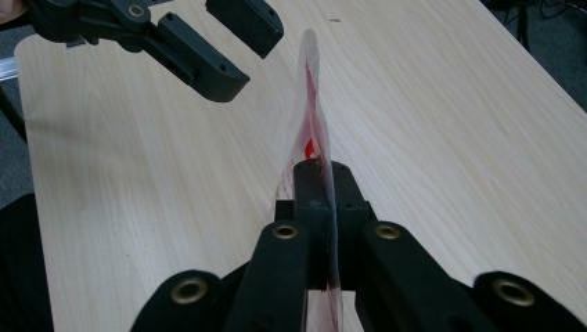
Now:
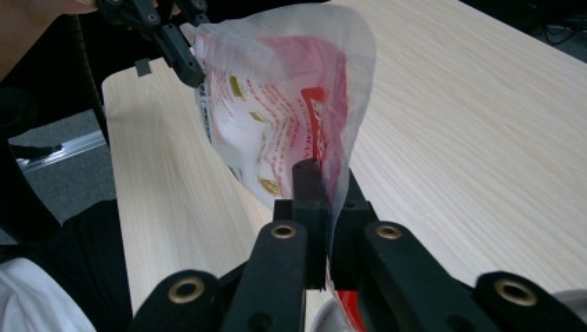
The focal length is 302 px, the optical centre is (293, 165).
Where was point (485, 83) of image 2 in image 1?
[479, 120]
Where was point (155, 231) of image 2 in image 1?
[91, 285]
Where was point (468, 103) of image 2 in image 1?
[458, 145]
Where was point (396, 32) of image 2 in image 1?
[395, 29]
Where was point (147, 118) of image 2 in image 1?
[80, 117]
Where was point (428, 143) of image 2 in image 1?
[408, 194]
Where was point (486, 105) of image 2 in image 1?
[475, 151]
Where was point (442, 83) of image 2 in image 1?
[434, 113]
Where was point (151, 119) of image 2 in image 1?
[85, 120]
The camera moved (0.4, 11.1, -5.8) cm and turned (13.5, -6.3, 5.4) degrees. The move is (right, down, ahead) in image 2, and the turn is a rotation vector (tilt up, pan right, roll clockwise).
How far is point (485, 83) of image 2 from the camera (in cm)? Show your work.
In image 1: (479, 120)
Lens distortion: small
Without the rotation = (479, 120) rotated by (-13.5, 6.3, -5.4) degrees = (523, 171)
Shift in y = 171 − 83 = 88 px
Pixels from centre = 171 − 165 = 6 px
Depth = (focal length × move down − pixels from centre × move ahead) / shift = (302 × 11.1 − 6 × (-5.8)) / 88 = (3352.2 − (-34.8)) / 88 = 3387 / 88 = 38.5 cm
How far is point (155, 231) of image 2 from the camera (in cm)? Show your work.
In image 1: (91, 285)
Lens distortion: small
Without the rotation = (91, 285) rotated by (-13.5, 6.3, -5.4) degrees = (129, 385)
Shift in y = 385 − 231 = 154 px
Pixels from centre = 385 − 165 = 220 px
Depth = (focal length × move down − pixels from centre × move ahead) / shift = (302 × 11.1 − 220 × (-5.8)) / 154 = (3352.2 − (-1276)) / 154 = 4628.2 / 154 = 30.1 cm
